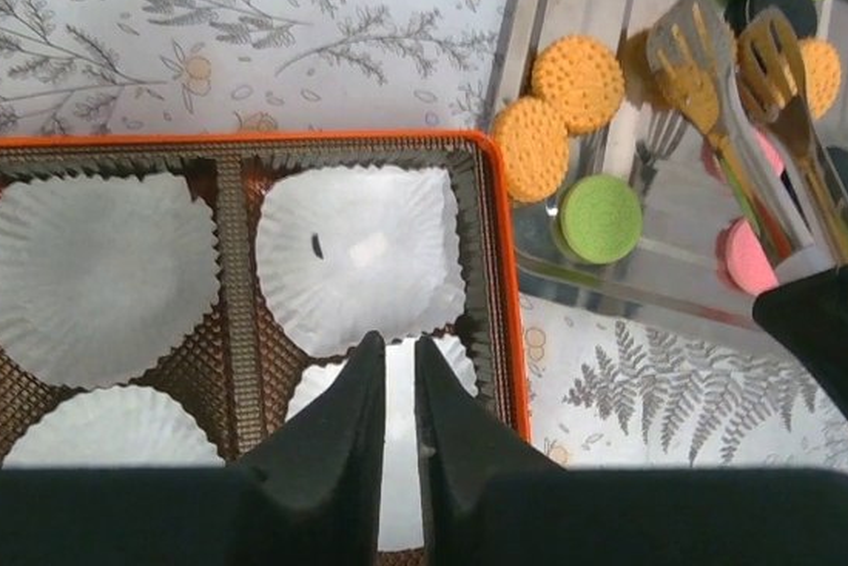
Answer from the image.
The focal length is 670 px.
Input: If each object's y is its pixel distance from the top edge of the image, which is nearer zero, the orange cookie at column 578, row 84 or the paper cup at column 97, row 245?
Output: the orange cookie
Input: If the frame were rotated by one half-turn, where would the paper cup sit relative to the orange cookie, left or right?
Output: right
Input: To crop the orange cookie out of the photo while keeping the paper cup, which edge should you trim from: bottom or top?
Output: top
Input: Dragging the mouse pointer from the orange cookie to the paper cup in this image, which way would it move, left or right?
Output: left
